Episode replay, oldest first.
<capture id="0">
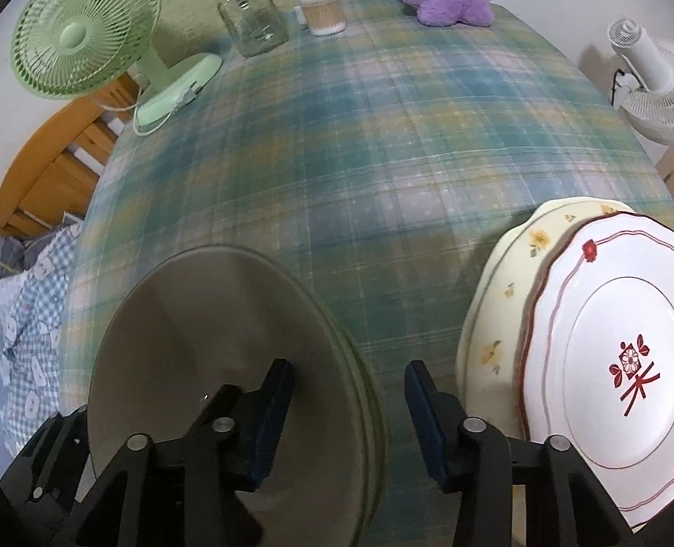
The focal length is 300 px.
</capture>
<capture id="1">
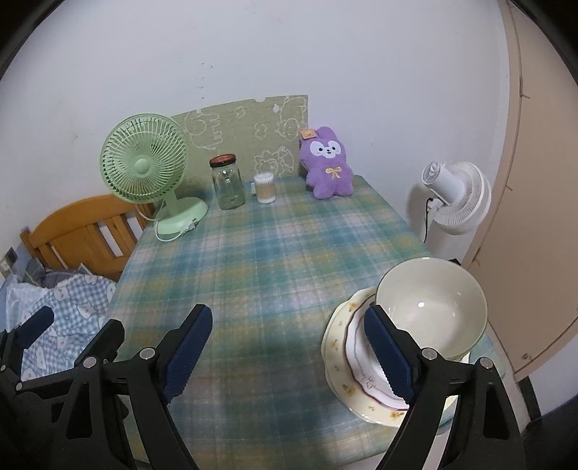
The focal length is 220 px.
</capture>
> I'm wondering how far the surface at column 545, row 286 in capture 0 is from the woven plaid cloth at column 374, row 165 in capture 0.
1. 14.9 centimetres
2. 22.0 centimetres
1
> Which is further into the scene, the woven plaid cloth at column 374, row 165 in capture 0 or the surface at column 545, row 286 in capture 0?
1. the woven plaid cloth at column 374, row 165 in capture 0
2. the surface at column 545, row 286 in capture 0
1
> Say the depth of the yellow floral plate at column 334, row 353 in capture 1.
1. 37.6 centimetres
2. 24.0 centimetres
2
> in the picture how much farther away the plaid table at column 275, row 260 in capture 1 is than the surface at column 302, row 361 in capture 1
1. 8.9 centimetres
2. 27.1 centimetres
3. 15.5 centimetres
3
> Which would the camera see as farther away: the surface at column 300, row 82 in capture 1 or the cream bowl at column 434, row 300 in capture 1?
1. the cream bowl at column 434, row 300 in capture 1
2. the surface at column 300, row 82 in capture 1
2
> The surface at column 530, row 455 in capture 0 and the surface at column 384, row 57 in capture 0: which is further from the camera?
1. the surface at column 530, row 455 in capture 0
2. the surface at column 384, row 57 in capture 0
2
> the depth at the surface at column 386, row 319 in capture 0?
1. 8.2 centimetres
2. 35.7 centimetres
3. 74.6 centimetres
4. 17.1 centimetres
4
